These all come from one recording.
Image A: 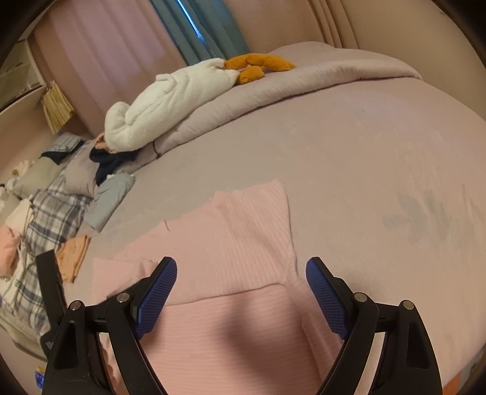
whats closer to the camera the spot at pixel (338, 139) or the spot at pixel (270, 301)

The spot at pixel (270, 301).

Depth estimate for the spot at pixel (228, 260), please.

23.6 cm.

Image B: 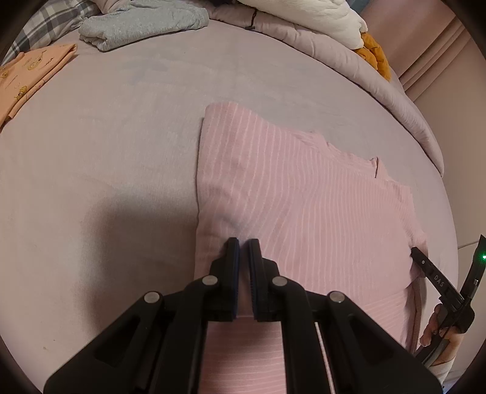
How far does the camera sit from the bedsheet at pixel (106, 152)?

11.3 cm.

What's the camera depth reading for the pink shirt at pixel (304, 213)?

14.2 cm.

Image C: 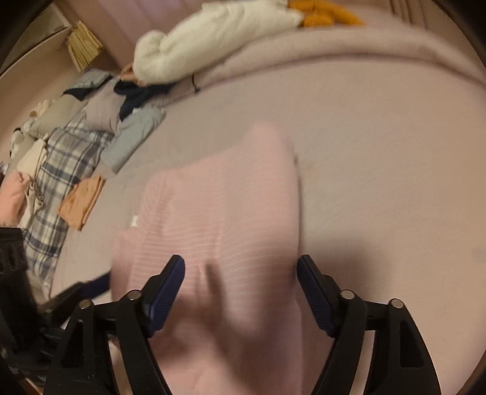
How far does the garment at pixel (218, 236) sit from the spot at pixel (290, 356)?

11.6 cm.

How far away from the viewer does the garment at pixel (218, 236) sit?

16.5 cm.

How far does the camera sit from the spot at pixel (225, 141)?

27.6 cm.

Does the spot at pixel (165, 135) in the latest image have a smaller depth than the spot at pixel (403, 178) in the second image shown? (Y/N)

N.

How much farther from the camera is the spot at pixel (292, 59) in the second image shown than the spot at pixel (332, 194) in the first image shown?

6.5 cm.

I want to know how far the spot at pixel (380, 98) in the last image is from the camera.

19.5 cm.

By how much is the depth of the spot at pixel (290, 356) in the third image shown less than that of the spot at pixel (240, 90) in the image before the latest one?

9.4 cm.

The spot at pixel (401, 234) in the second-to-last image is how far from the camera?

20.0 cm.

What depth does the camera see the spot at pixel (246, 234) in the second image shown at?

11.9 cm.

